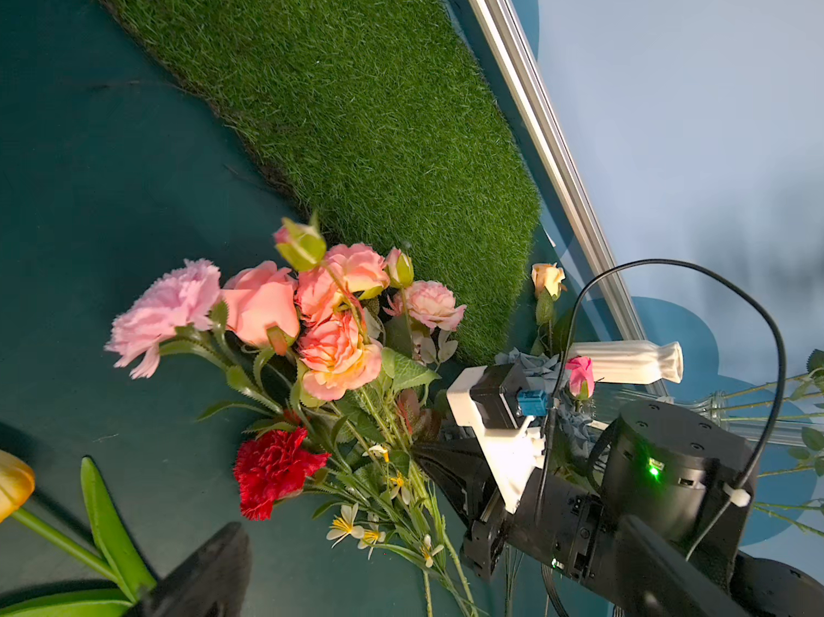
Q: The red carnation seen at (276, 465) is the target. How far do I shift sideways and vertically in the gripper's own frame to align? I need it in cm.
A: 10.1 centimeters to the left, then 10.1 centimeters down.
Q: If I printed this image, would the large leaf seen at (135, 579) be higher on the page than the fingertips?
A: No.
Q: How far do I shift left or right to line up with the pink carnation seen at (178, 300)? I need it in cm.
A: 13.4 centimeters to the left.
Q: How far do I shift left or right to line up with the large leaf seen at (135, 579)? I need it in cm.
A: 17.9 centimeters to the left.
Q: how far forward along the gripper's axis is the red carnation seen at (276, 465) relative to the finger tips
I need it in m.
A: Approx. 0.110 meters.
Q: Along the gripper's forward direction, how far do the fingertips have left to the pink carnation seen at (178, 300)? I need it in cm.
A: Approx. 11.4 centimeters.
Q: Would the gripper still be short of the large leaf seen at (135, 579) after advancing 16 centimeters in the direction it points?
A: No.
